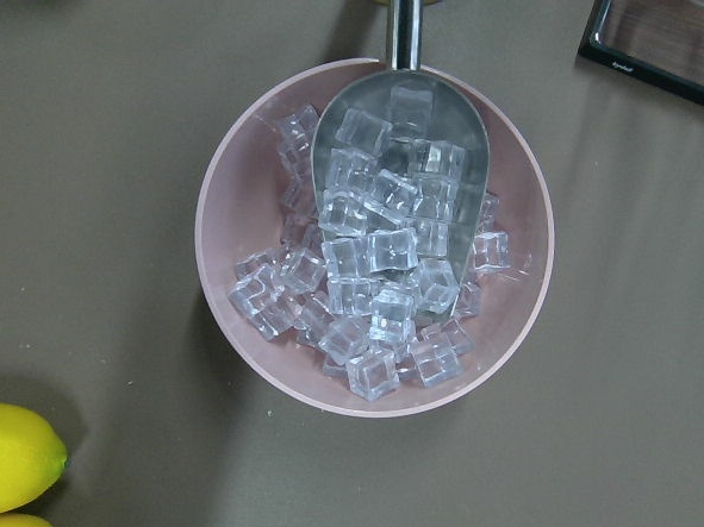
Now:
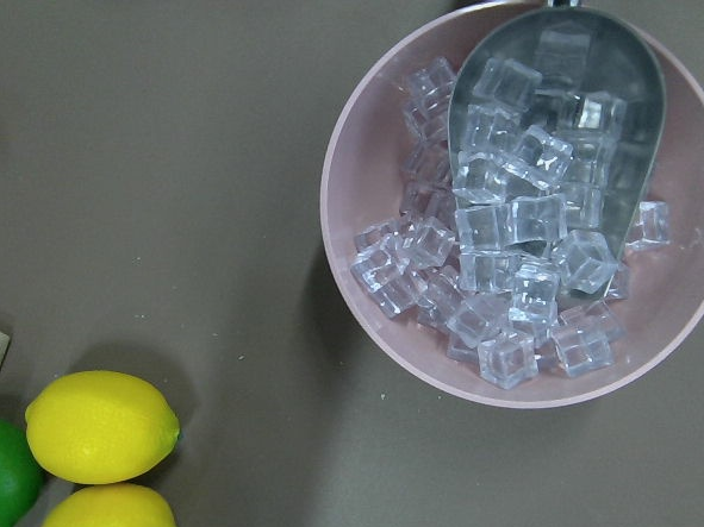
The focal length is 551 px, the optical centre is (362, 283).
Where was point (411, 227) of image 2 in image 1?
[288, 256]
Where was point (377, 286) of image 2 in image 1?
[255, 311]
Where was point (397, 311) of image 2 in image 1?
[275, 333]
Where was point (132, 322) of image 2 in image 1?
[17, 353]
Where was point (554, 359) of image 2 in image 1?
[415, 371]
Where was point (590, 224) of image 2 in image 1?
[438, 253]
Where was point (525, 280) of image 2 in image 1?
[383, 304]
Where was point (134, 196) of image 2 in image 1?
[16, 228]
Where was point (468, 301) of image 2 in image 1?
[336, 323]
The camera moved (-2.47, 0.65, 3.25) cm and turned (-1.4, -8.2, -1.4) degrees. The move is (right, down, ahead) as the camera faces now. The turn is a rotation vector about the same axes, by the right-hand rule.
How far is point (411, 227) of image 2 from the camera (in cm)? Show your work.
Same point in image 1: (288, 256)
Lens distortion: small
With the camera's turn undone = (288, 256) rotated by (1.4, 8.2, 1.4) degrees = (368, 242)
Shift in x = 368 - 411 = -43 px
Pixels from centre = 368 - 362 = 6 px
Depth = (focal length × move right - pixels from centre × move ahead) / shift = (551 × (-2.47) - 6 × 3.25) / (-43) = (-1360.97 - 19.5) / (-43) = -1380.47 / (-43) = 32.1 cm
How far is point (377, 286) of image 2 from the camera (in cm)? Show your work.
Same point in image 1: (255, 311)
Lens distortion: small
With the camera's turn undone = (255, 311) rotated by (1.4, 8.2, 1.4) degrees = (335, 296)
Shift in x = 335 - 377 = -42 px
Pixels from centre = 335 - 362 = -27 px
Depth = (focal length × move right - pixels from centre × move ahead) / shift = (551 × (-2.47) - (-27) × 3.25) / (-42) = (-1360.97 - (-87.75)) / (-42) = -1273.22 / (-42) = 30.3 cm
